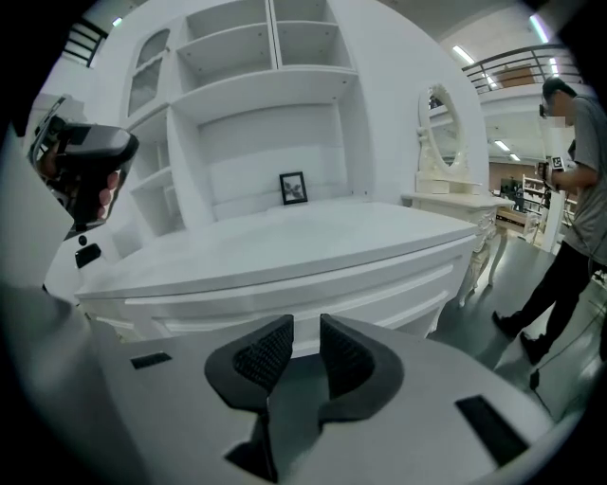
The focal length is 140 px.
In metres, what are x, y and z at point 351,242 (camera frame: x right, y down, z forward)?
(0.057, 0.000, 0.176)

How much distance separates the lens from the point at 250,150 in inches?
24.33

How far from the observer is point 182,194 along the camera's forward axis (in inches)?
16.93

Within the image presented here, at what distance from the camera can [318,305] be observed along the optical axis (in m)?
0.152

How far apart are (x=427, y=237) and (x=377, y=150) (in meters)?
0.797

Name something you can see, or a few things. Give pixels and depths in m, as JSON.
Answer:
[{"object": "white cabinet", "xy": [312, 283], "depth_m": 0.140}]

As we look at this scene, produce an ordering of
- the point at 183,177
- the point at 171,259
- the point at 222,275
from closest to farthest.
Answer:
the point at 222,275
the point at 171,259
the point at 183,177

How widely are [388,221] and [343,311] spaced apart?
197mm

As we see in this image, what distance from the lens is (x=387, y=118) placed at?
2.093 feet

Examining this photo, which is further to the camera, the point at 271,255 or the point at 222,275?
the point at 271,255

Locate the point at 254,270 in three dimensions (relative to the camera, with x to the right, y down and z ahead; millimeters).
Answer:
(-51, 27, 137)

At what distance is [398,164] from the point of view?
2.432ft

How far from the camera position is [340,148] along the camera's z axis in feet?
2.194

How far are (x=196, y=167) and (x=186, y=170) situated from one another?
0.291 feet

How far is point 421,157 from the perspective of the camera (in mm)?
730

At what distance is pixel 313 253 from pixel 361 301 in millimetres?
84

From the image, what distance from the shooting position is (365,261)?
5.90 inches

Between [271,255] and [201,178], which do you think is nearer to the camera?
[271,255]
